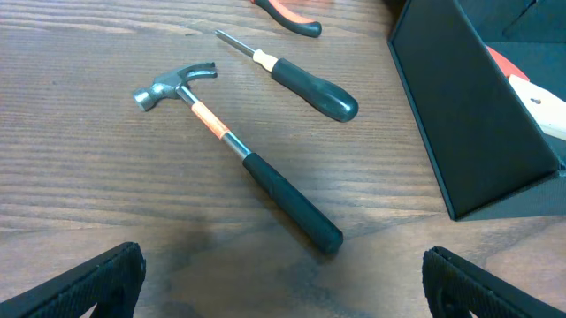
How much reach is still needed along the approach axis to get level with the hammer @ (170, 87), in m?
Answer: 0.147 metres along the approach axis.
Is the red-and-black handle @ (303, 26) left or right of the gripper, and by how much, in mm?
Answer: Something like 17 millimetres to the right.
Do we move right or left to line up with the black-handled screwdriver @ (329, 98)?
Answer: Right, as far as I can tell.
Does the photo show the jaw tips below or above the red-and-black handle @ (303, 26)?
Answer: In the photo, the jaw tips are below the red-and-black handle @ (303, 26).
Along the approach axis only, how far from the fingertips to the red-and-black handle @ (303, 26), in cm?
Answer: It's 22.2 centimetres.
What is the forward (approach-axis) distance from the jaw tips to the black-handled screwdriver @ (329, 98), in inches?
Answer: 5.7 inches ahead.
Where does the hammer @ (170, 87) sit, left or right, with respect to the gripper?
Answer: Left, judging by the image.
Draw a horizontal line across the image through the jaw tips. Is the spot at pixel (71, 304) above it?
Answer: No.
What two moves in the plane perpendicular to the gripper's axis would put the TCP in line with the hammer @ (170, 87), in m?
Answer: You'd move 0.086 metres to the left and 0.026 metres up.
